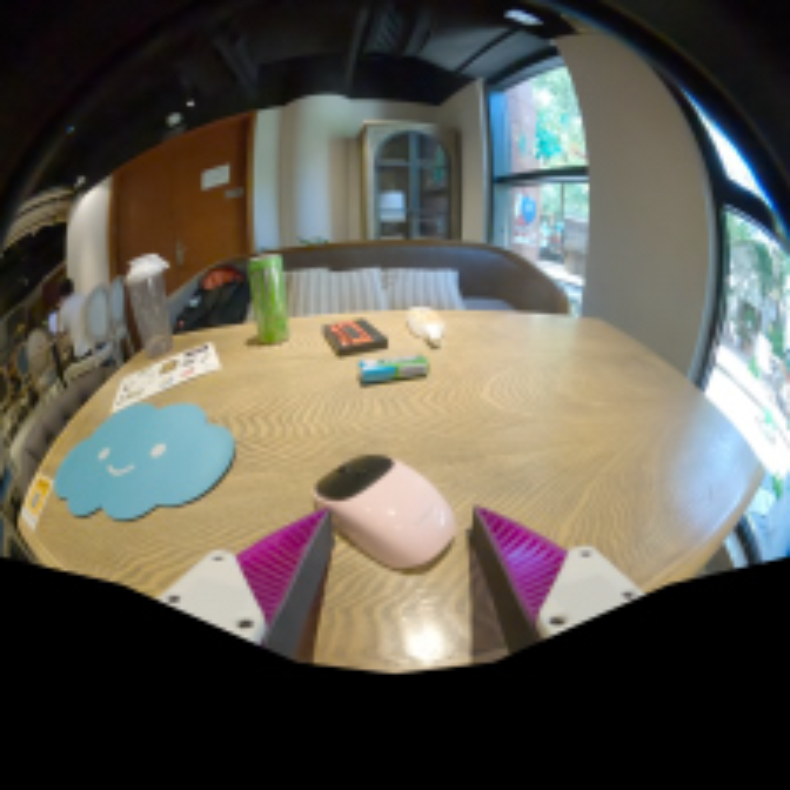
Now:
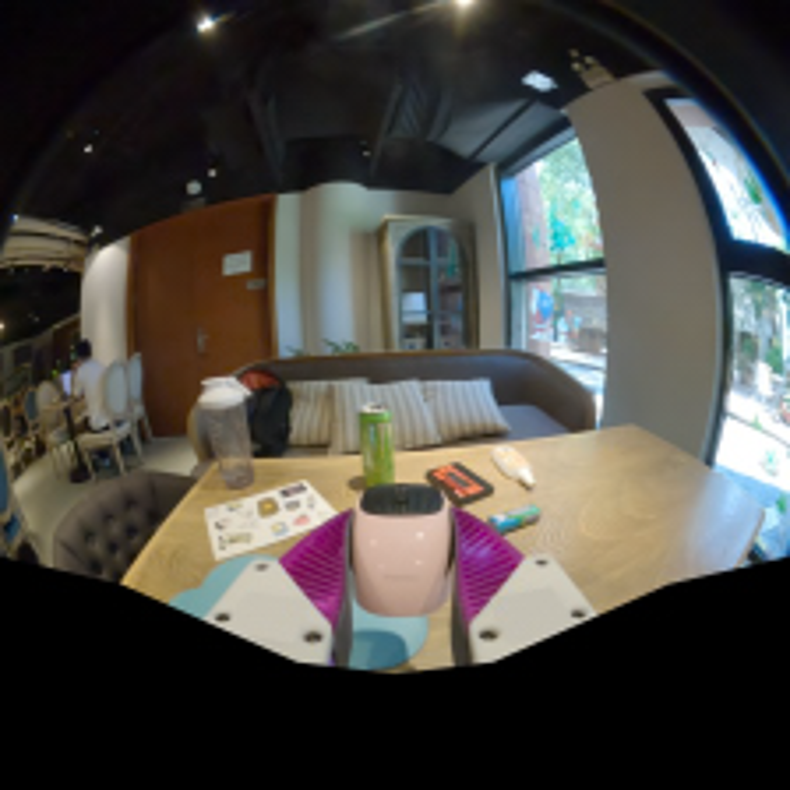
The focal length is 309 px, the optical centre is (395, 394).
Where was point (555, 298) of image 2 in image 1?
[539, 202]
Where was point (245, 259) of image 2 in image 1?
[223, 172]
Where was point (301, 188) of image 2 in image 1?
[281, 103]
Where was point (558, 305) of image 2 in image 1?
[542, 209]
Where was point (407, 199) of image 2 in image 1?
[392, 108]
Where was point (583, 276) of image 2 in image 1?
[567, 183]
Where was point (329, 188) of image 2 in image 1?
[310, 101]
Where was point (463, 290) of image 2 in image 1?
[447, 193]
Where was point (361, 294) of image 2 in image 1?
[339, 195]
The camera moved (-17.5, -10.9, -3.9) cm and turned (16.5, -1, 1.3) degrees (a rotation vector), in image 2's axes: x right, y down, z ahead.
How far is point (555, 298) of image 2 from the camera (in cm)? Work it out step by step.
Match in image 1: (539, 202)
Lens distortion: too large to triangulate
Estimated depth ≈ 191.7 cm
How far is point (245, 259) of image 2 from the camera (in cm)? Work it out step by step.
Match in image 1: (223, 172)
Lens distortion: too large to triangulate
Estimated depth ≈ 266.8 cm
